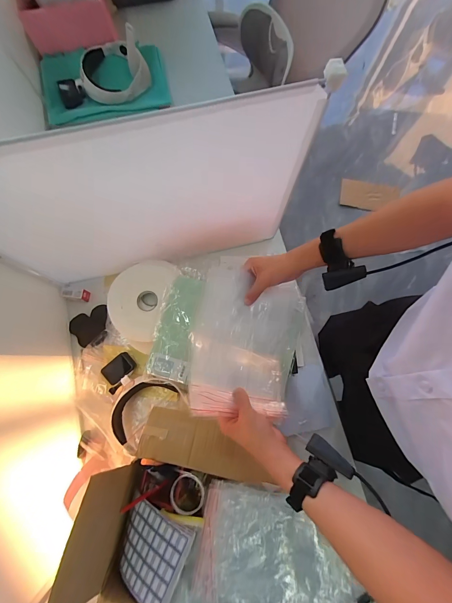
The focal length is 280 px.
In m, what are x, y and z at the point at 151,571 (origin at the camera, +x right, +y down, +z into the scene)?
(-0.124, 0.448, 0.471)

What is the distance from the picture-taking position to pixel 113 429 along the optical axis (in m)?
0.626

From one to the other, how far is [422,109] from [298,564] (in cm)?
256.1

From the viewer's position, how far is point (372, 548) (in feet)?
1.046

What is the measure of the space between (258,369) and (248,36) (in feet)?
3.891

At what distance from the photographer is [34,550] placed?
1.555ft

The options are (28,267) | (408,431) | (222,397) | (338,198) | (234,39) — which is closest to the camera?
(408,431)

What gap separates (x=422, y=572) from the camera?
0.287 meters

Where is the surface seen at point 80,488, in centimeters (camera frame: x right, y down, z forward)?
(-30.2, 38.7, 58.8)

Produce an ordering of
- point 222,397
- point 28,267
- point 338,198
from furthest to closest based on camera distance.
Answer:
point 338,198 → point 28,267 → point 222,397

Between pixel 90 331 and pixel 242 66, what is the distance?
5.771 ft

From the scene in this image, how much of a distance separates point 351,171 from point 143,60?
1277 mm

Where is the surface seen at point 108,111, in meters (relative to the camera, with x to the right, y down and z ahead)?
(-0.356, -0.575, 0.857)

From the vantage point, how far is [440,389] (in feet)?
1.028

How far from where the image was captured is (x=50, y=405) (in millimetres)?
585

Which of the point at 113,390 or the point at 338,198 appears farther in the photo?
the point at 338,198

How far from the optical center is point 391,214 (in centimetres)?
42.7

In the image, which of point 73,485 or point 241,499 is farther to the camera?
point 73,485

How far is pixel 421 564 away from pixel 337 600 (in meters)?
0.316

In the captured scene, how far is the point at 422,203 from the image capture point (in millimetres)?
405

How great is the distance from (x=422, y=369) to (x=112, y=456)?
638 mm

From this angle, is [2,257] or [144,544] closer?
[144,544]

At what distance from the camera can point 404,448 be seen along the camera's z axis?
0.410m
